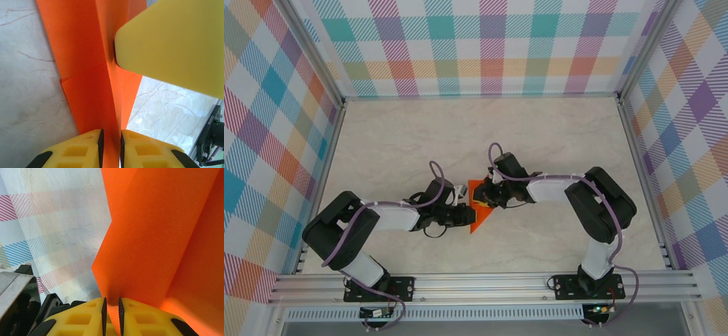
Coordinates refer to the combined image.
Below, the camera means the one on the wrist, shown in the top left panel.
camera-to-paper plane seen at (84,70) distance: 2.9 inches
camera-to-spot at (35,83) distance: 2.6 inches
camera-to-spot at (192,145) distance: 10.8 inches
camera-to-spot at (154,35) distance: 1.6 inches
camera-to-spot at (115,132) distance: 3.5 inches
